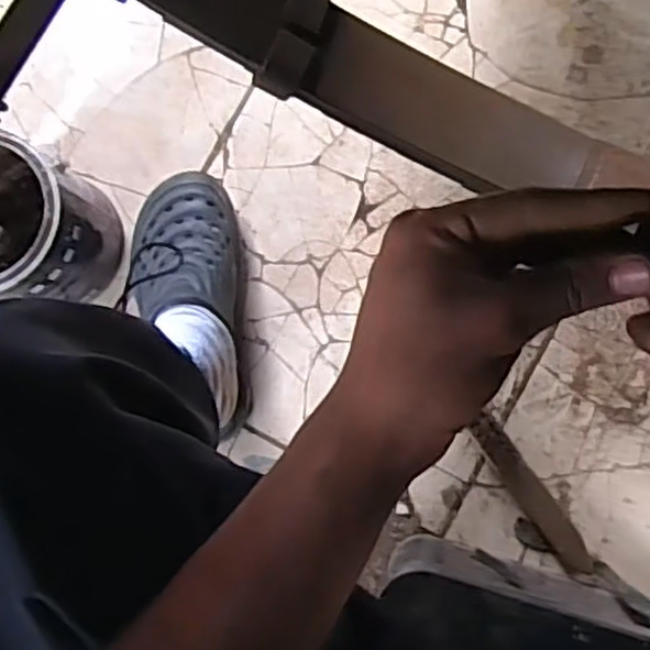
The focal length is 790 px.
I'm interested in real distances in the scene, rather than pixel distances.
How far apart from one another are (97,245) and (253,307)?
17.8 cm

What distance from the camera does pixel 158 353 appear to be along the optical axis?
49.3 cm

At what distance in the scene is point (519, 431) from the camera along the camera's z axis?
779 mm

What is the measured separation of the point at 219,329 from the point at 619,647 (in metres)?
0.435

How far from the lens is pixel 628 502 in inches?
29.65

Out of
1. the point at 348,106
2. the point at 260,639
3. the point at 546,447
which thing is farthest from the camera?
the point at 546,447

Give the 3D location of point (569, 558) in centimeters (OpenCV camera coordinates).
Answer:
(23.2, 22.1, 72.8)

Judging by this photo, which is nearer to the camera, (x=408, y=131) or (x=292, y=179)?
(x=408, y=131)

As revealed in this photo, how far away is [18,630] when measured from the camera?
303 mm

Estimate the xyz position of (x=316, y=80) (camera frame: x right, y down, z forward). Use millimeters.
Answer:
(-5, -163, 530)

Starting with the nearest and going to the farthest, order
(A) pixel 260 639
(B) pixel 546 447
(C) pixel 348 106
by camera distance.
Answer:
(A) pixel 260 639, (C) pixel 348 106, (B) pixel 546 447

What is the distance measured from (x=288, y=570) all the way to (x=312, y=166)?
618mm

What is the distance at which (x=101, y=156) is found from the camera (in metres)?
0.894

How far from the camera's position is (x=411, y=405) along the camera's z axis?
28.0cm

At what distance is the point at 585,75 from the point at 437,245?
613mm

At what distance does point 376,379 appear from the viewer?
28.6 cm

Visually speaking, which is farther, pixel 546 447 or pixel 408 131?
pixel 546 447

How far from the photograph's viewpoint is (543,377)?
77.9cm

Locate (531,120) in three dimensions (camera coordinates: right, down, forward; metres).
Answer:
(0.146, -0.143, 0.543)

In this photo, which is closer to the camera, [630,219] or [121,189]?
[630,219]

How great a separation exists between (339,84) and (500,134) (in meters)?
0.119

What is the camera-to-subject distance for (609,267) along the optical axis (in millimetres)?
280

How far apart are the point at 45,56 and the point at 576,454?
2.361 feet
